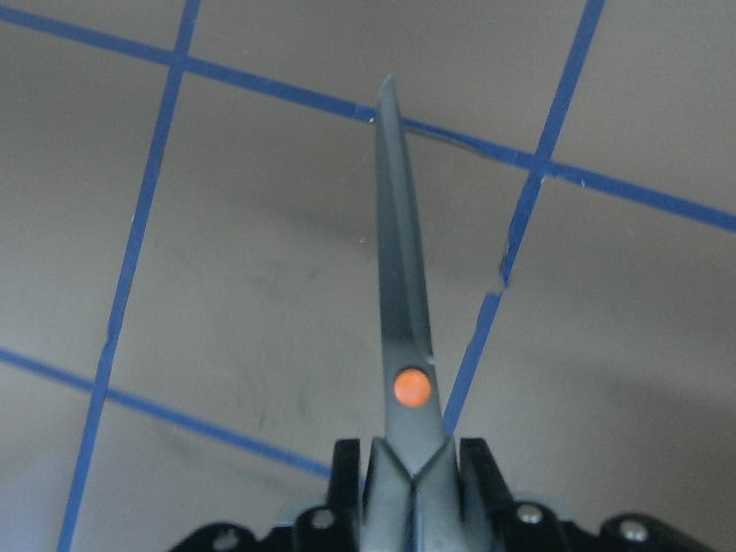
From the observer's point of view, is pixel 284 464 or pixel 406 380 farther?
pixel 284 464

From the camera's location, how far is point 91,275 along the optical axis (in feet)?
1.209

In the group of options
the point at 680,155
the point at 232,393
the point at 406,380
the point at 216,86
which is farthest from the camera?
the point at 232,393

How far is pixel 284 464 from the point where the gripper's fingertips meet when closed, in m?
0.229

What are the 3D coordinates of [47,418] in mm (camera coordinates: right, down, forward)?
(-233, 102, 385)

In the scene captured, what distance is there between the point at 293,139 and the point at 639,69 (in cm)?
21.1

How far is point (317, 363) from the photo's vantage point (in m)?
0.356

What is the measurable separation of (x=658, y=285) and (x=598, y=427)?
0.096 metres

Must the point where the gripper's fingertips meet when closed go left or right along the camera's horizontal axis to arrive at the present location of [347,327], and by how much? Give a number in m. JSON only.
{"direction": "left", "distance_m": 0.026}

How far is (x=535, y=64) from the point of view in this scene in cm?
31.7

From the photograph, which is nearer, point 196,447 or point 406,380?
point 406,380

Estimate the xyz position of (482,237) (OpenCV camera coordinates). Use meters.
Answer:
(0.071, -0.025, 0.333)

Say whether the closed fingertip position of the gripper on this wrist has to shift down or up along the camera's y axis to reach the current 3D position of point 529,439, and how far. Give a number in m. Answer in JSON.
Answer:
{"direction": "down", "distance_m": 0.047}

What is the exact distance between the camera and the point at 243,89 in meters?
0.341

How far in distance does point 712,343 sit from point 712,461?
0.076 meters

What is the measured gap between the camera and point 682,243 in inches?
12.57

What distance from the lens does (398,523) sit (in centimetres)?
12.6

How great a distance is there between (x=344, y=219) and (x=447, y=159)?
7.5 cm

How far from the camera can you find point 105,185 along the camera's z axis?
1.180ft

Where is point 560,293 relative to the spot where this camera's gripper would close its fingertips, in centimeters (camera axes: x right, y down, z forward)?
(10.6, -4.8, 17.1)

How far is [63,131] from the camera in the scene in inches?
14.13

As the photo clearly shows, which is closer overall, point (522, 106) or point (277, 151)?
point (522, 106)

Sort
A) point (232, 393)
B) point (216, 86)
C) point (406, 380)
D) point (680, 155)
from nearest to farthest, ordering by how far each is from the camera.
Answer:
point (406, 380) → point (680, 155) → point (216, 86) → point (232, 393)

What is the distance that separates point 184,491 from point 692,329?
35.4 cm

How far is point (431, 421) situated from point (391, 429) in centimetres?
1.0

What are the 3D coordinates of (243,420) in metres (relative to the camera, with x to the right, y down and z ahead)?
(-0.087, 0.098, 0.367)

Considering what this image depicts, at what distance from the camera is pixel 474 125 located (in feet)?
1.069
